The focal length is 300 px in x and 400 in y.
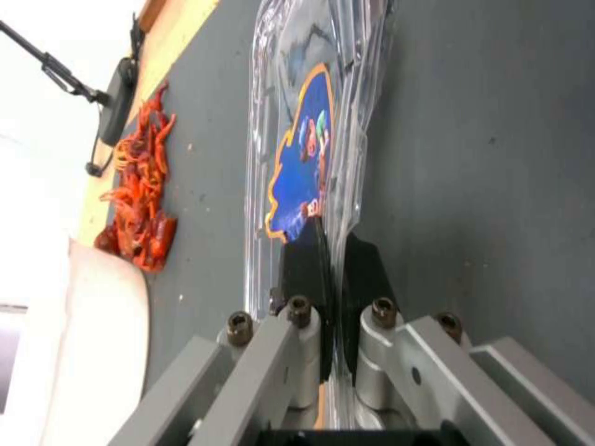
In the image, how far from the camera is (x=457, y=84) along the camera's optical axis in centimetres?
14.8

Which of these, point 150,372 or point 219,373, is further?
point 150,372

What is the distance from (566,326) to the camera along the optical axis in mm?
106

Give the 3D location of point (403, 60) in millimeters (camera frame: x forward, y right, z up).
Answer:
(172, 60, 72)

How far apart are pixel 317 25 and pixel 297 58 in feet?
0.051

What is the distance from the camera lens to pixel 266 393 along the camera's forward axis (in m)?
0.067

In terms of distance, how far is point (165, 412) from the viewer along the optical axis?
63 mm

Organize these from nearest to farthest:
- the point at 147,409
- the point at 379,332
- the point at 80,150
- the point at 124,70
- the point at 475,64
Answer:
the point at 147,409
the point at 379,332
the point at 475,64
the point at 124,70
the point at 80,150

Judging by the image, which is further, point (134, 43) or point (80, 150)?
point (80, 150)

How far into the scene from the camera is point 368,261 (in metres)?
0.111

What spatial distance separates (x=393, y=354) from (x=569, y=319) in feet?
0.238

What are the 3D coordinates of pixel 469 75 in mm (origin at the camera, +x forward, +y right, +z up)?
(144, 83, 55)

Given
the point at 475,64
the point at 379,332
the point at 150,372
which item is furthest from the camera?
the point at 150,372

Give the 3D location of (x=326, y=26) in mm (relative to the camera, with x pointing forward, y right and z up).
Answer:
(140, 13, 71)

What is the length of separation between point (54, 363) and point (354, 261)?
0.281 metres

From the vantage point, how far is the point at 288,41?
0.516ft

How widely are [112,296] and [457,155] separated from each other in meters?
0.335

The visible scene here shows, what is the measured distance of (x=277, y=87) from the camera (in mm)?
162

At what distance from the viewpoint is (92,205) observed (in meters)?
0.651

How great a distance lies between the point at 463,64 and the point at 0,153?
1265mm

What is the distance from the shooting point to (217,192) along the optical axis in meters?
0.290

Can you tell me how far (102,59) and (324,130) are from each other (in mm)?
803

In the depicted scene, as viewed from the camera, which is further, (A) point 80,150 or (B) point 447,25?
(A) point 80,150
